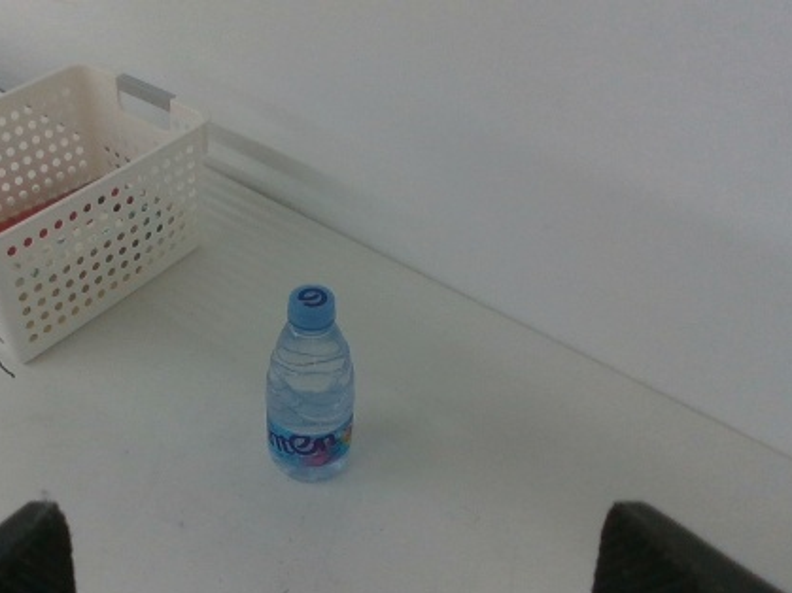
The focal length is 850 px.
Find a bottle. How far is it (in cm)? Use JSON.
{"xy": [312, 395], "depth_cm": 57.0}
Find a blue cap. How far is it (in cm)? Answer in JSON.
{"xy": [312, 301], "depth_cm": 54.7}
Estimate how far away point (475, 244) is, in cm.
78.0
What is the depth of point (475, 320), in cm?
80.7
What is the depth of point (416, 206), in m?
0.806
